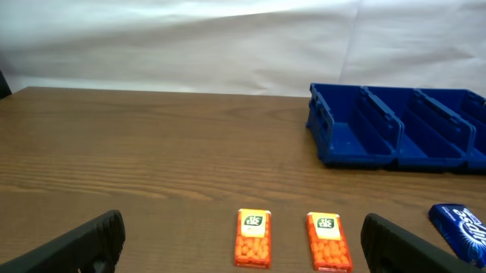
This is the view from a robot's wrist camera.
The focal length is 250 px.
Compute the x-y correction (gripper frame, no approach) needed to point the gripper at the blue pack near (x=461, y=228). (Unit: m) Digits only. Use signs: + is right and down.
[0.231, 0.130]

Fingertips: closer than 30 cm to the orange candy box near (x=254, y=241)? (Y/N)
Y.

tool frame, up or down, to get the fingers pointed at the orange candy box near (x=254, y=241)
down

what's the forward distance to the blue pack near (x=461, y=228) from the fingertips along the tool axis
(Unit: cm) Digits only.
13.4

